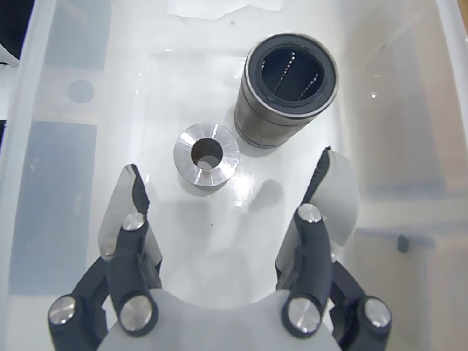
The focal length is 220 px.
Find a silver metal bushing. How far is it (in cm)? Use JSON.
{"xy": [288, 83], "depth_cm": 14.1}
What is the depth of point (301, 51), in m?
0.123
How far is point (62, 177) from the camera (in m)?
0.106
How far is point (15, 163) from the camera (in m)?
0.077
